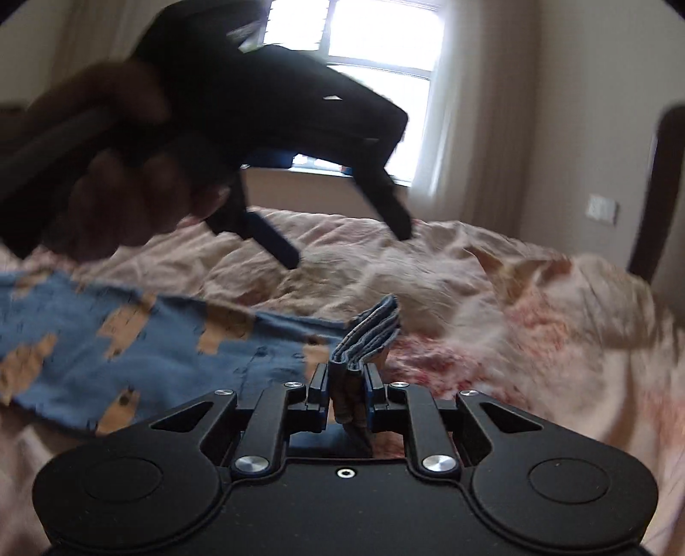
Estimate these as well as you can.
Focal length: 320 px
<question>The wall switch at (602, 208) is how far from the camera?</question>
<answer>Approx. 85.6 centimetres</answer>
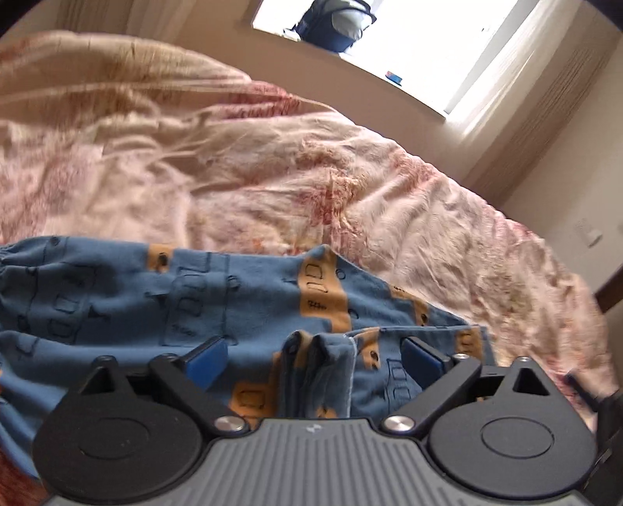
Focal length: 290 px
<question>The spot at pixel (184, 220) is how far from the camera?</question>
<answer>Approx. 21.9 centimetres</answer>
